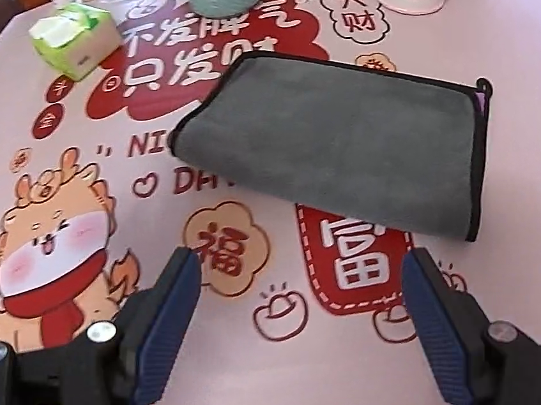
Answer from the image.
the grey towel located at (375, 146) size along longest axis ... 30.3 centimeters.
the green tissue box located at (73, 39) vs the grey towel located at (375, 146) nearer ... The grey towel.
